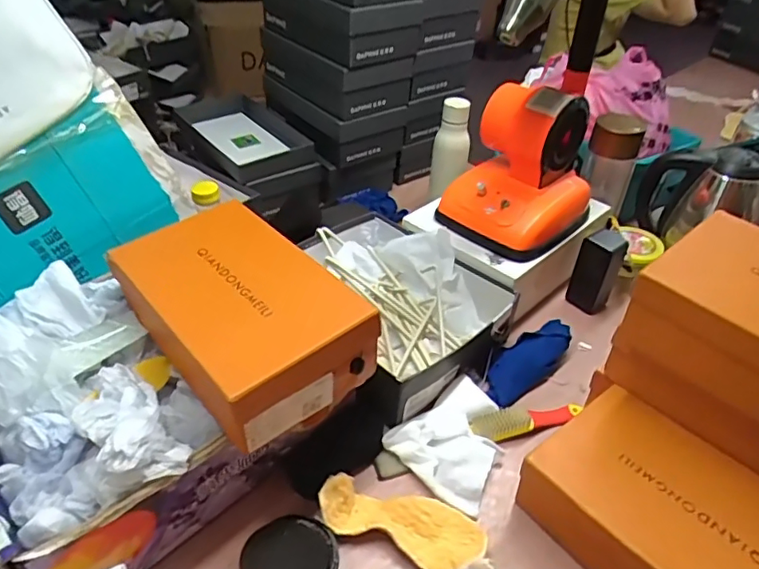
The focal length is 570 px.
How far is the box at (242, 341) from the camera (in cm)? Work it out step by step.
Edge pixels: (171, 225), (321, 419)
Actual size ≈ 27.4 cm
Size in the image = sqrt((321 - 171)^2 + (419 - 225)^2) = 245 px
Depth = focal length * actual size / size in the image = 570 * 27.4 / 245 = 63.7 cm
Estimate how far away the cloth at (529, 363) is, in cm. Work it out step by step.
Edge pixels: (486, 391), (570, 330)
Actual size ≈ 15.1 cm
Size in the image = sqrt((570 - 486)^2 + (391 - 330)^2) = 104 px
Depth = focal length * actual size / size in the image = 570 * 15.1 / 104 = 82.8 cm
